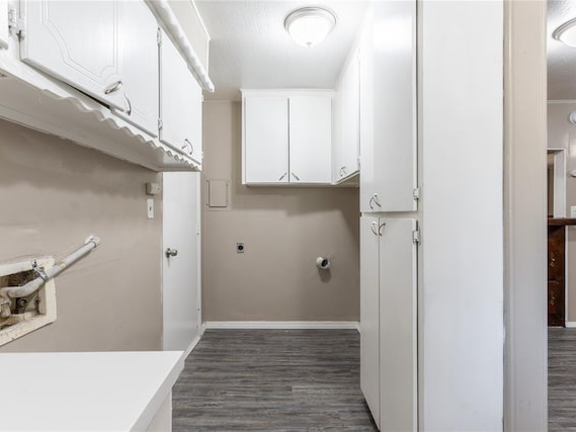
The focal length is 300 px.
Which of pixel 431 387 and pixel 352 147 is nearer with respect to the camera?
pixel 431 387

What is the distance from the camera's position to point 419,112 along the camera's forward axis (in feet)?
3.66

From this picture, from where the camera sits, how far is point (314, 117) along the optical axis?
2.82 metres

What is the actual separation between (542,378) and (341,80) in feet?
7.21

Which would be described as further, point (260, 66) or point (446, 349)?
point (260, 66)

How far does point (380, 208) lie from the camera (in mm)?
1470

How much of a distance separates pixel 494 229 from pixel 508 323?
0.34 metres

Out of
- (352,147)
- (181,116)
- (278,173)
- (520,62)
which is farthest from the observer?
(278,173)

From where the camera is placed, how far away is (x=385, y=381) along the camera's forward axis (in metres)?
1.46

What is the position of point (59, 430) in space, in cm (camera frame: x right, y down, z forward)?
(-31, 29, 40)

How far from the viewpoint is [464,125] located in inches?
42.7

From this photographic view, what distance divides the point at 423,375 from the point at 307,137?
2194 millimetres

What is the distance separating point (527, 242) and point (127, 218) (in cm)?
176

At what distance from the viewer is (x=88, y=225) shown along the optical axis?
1.24m

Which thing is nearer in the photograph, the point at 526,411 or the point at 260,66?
the point at 526,411

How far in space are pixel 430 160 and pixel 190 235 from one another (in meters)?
2.17

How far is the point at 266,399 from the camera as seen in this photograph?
1.92 m

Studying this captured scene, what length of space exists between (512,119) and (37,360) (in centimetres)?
151

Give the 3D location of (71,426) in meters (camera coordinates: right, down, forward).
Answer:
(-0.30, 0.29, 0.41)

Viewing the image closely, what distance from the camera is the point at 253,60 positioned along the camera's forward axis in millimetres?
2275

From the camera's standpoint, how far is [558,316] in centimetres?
317

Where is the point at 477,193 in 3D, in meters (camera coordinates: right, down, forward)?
(0.68, -0.08, 1.09)

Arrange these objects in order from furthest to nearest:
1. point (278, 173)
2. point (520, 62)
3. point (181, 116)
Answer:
point (278, 173)
point (181, 116)
point (520, 62)
